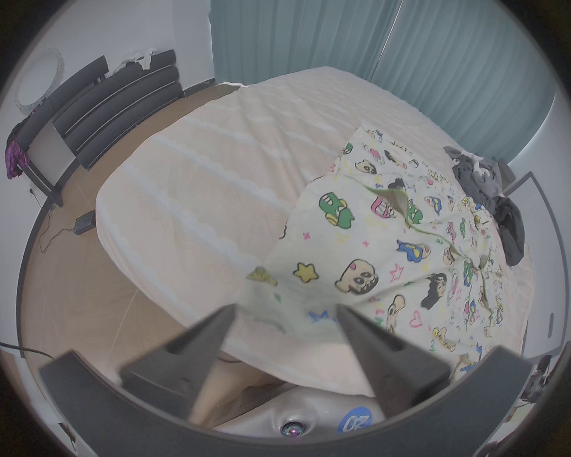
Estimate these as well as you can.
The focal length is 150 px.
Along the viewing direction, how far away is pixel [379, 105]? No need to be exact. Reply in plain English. Its depth is about 45 cm.
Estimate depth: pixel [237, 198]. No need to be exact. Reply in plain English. It's roughly 17 cm from the lens.
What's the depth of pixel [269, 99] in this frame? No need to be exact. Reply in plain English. That's 32 cm.
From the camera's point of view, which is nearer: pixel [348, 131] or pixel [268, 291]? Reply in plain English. Pretty sure it's pixel [268, 291].
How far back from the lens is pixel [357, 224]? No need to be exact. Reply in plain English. The camera is 18 cm from pixel [357, 224].
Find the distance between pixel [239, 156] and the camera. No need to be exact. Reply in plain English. It's about 21 cm away.
